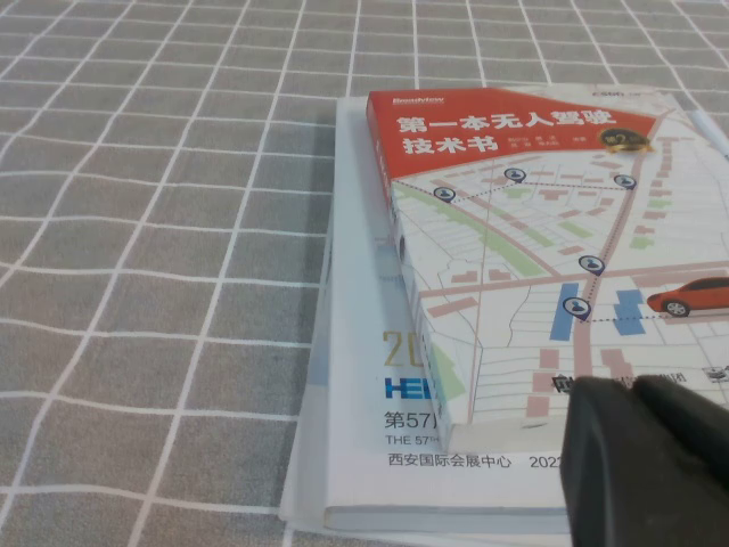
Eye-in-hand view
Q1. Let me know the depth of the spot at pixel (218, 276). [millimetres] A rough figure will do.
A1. 323 mm, roughly.

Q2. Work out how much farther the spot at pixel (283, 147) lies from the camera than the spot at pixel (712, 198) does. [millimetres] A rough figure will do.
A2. The spot at pixel (283, 147) is 94 mm farther back.

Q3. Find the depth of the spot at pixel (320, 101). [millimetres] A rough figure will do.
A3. 461 mm from the camera.

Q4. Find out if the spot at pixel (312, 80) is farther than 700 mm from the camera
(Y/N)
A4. N

